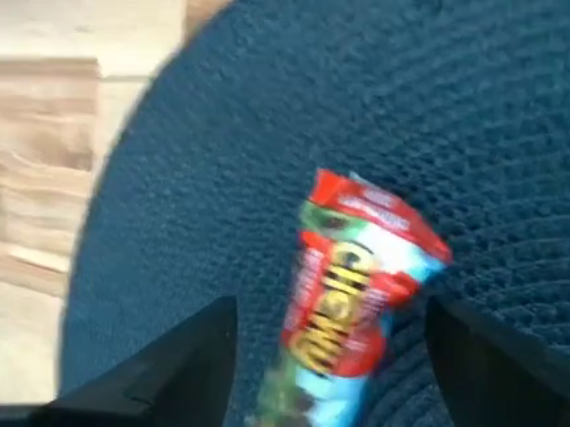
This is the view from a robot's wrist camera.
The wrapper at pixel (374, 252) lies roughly 2 centimeters from the fingertips.
